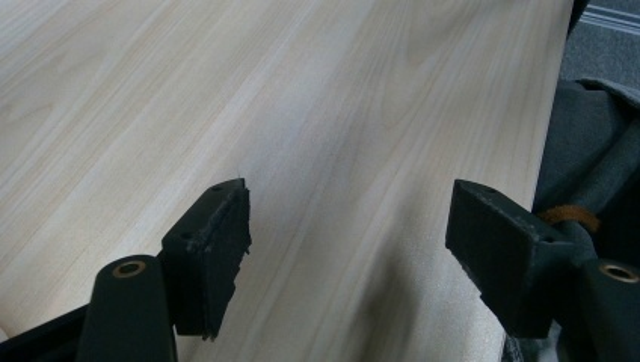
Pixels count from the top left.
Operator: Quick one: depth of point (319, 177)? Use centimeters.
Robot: approx. 14.9 cm
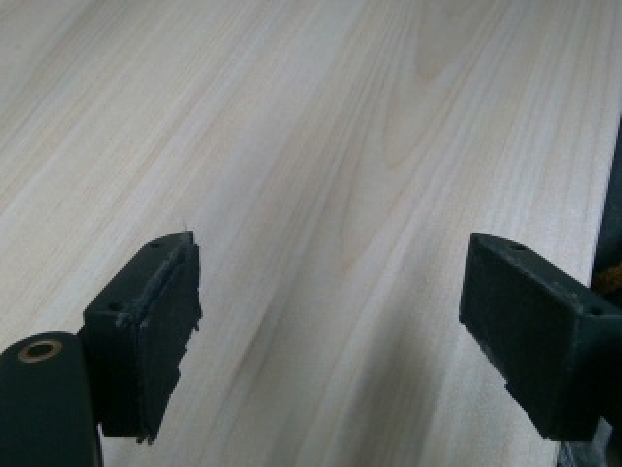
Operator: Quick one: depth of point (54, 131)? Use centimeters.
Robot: approx. 16.3 cm
